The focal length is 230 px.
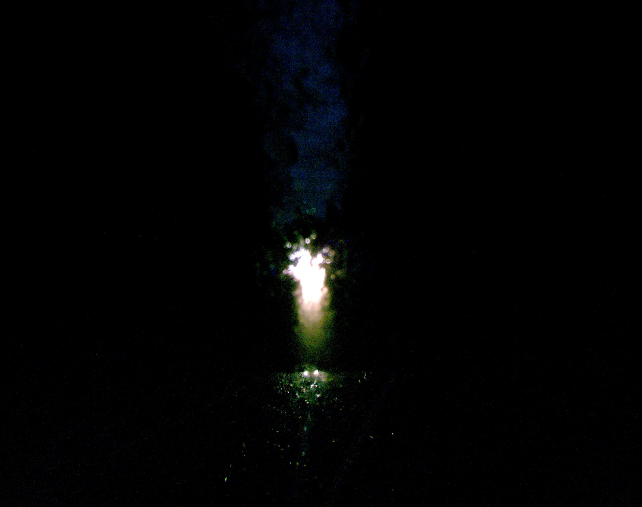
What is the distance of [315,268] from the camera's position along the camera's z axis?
88.1ft

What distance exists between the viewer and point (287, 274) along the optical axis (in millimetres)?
17772

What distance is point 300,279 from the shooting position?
601 inches

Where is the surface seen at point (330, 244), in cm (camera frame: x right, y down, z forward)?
(284, -376, 7471)

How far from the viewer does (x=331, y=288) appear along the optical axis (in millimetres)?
10923

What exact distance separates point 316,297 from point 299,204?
35.7ft

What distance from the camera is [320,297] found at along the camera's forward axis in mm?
8742

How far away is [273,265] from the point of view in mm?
16847

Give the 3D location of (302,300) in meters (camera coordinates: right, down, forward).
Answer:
(-0.75, 1.64, 8.29)

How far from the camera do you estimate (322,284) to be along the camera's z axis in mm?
11986

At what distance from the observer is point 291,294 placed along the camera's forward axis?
959 centimetres

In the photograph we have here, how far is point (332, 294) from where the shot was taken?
9125 mm

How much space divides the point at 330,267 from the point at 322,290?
1609 centimetres

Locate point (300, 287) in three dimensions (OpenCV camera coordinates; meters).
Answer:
(-1.09, 1.62, 11.56)
